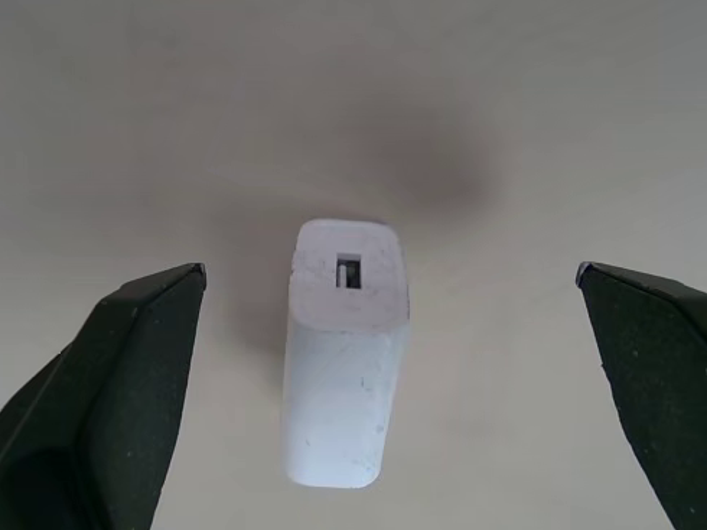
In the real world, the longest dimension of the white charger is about 5.0 cm.
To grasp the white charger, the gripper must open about 1.9 cm.
